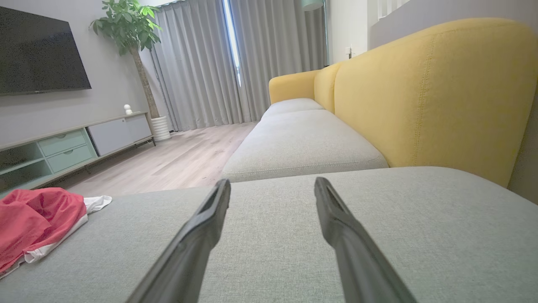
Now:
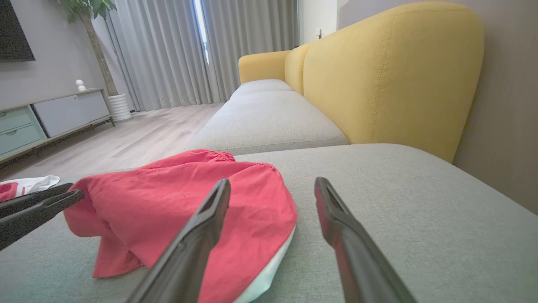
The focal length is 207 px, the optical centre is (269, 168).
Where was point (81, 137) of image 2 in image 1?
[126, 156]
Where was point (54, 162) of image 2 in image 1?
[103, 178]
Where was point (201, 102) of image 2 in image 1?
[233, 122]
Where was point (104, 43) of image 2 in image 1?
[149, 72]
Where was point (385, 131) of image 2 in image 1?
[429, 152]
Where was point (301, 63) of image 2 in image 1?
[332, 82]
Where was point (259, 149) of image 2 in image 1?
[294, 171]
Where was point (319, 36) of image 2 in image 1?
[349, 55]
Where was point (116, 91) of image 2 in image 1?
[158, 114]
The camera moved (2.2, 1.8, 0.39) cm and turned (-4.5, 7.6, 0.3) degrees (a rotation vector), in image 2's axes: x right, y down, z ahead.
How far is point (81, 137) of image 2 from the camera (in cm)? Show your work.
Same point in image 1: (126, 156)
Lens distortion: too large to triangulate
Estimated depth: about 238.5 cm
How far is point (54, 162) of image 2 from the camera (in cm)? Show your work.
Same point in image 1: (103, 178)
Lens distortion: too large to triangulate
Estimated depth: about 173.9 cm
